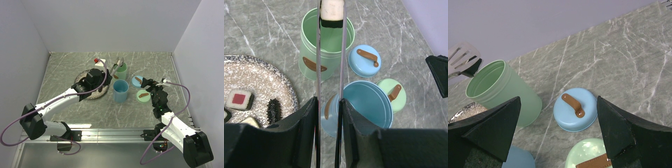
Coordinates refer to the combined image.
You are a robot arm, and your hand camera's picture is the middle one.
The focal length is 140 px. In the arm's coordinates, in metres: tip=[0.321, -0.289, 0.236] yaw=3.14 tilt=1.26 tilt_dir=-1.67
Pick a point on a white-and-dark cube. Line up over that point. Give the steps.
White-and-dark cube: pixel (331, 12)
Where the gripper would land: (307, 121)
Offset right in the picture ≈ -0.013 m (as if seen from straight overhead; perspective puts the point's pixel right of the landing spot)
Offset up in the picture ≈ 0.072 m
Picture right, in the arm's axes = (cos(yaw), sin(yaw)) = (cos(3.14), sin(3.14)) = (-1.000, 0.002)
Picture up, in the arm's axes = (-sin(yaw), cos(yaw)) = (-0.002, -1.000)
Move = offset right · picture right + offset up · picture up = -0.013 · (-1.000, 0.002) + 0.072 · (-0.002, -1.000) = (0.013, -0.072) m
Target = tip + move = (0.321, -0.289) + (0.013, -0.072) = (0.334, -0.361) m
Distance to move = √(0.013² + (-0.072)²) = 0.073 m
Already lined up (within 0.02 m)? 0.073 ≥ 0.02, so no
